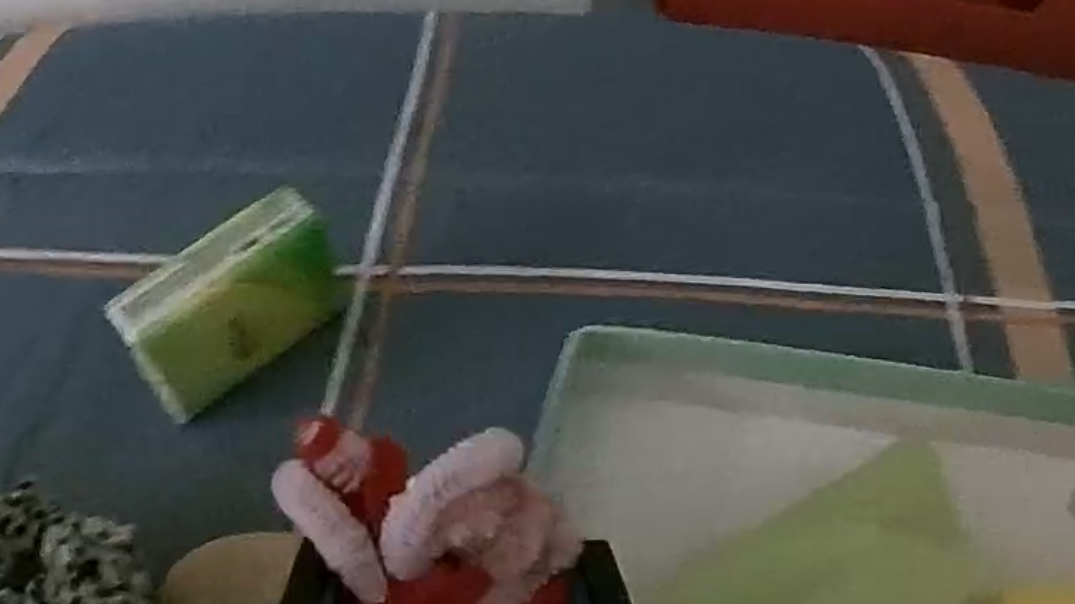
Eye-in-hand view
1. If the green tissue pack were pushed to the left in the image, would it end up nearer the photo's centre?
No.
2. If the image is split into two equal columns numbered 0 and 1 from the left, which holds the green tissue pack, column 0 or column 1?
Column 0.
